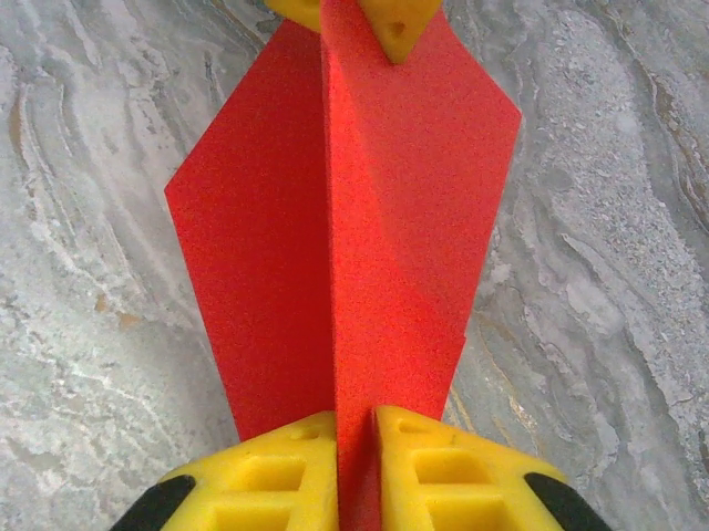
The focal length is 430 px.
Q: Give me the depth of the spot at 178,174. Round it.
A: 13 centimetres.
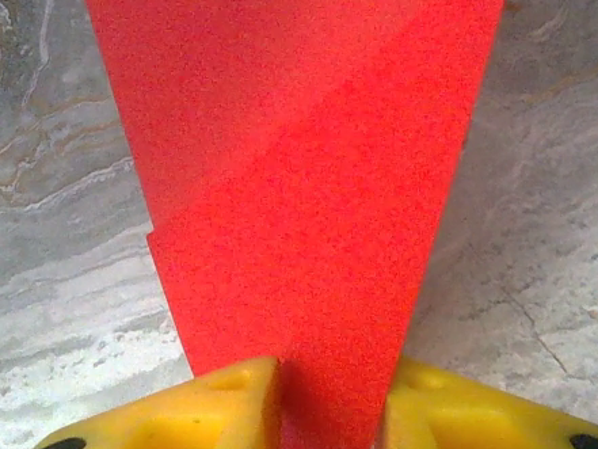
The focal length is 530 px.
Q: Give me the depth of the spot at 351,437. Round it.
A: 9 centimetres.
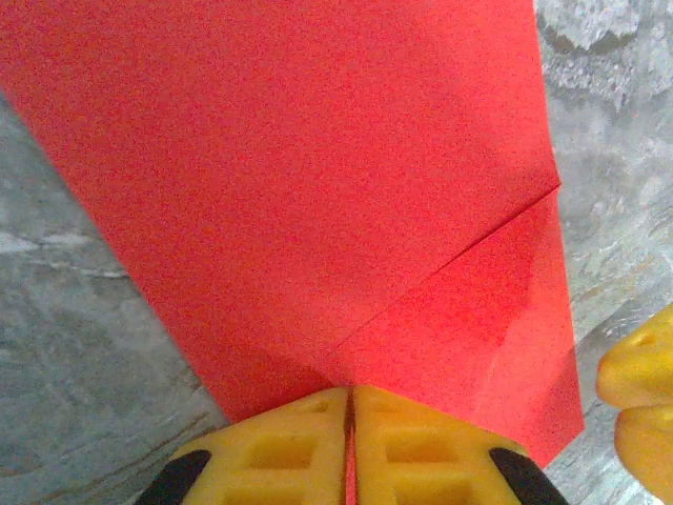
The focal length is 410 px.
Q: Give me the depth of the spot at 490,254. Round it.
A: 10 centimetres.
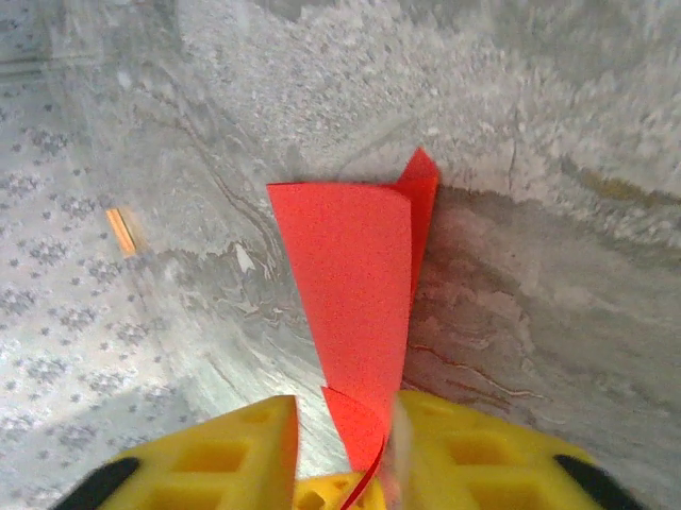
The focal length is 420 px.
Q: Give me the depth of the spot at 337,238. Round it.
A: 14 centimetres.
